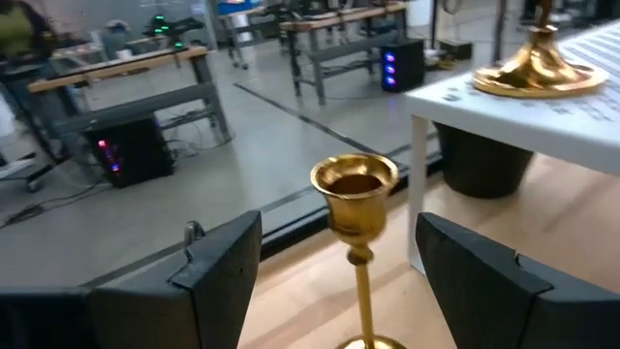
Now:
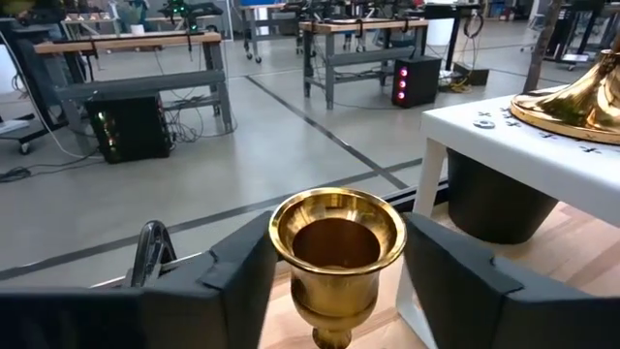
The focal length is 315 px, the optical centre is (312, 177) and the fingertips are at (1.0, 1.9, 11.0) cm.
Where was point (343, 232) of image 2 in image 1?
[359, 180]
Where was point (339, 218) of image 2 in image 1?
[355, 173]
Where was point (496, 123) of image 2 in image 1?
[461, 95]
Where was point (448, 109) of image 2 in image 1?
[424, 88]
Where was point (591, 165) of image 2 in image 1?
[529, 116]
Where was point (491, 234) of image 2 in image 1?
[482, 190]
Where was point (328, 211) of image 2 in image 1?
[348, 169]
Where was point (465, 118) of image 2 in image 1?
[438, 95]
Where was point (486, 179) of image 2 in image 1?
[472, 144]
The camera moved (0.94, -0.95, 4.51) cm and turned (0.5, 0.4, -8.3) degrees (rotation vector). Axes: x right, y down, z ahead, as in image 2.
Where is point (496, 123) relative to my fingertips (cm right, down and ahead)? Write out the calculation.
In image 1: (461, 95)
Lens distortion: small
With the camera's turn undone = (461, 95) rotated by (-0.5, -0.4, 8.3) degrees = (468, 120)
Parallax in x = 468 − 496 = -28 px
Pixels from centre = 468 − 312 = 156 px
Depth = (focal length × move right − pixels from centre × move ahead) ÷ parallax = (315 × 0.94 − 156 × 4.51) ÷ (-28) = (296.1 − 703.56) ÷ (-28) = -407.46 ÷ (-28) = 14.6 cm
Right of the camera = (x − centre x) × depth ÷ focal length = (496 − 312) × 14.6 ÷ 315 = 8.5 cm
Down from the camera = (y − centre y) × depth ÷ focal length = (123 − 177) × 14.6 ÷ 315 = -2.5 cm
Offset = (right, down, depth) − fingertips = (8.5, -2.5, 14.6) − (1.0, 1.9, 11.0) = (7.5, -4.4, 3.6) cm
Would the fingertips close on that exact spot? no
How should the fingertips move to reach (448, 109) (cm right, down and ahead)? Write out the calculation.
In image 1: (424, 88)
Lens distortion: small
With the camera's turn undone = (424, 88) rotated by (-0.5, -0.4, 8.3) degrees = (433, 108)
Parallax in x = 433 − 448 = -15 px
Pixels from centre = 433 − 312 = 121 px
Depth = (focal length × move right − pixels from centre × move ahead) ÷ parallax = (315 × 0.94 − 121 × 4.51) ÷ (-15) = (296.1 − 545.71) ÷ (-15) = -249.61 ÷ (-15) = 16.6 cm
Right of the camera = (x − centre x) × depth ÷ focal length = (448 − 312) × 16.6 ÷ 315 = 7.2 cm
Down from the camera = (y − centre y) × depth ÷ focal length = (109 − 177) × 16.6 ÷ 315 = -3.6 cm
Offset = (right, down, depth) − fingertips = (7.2, -3.6, 16.6) − (1.0, 1.9, 11.0) = (6.2, -5.5, 5.6) cm
Would the fingertips close on that exact spot? no
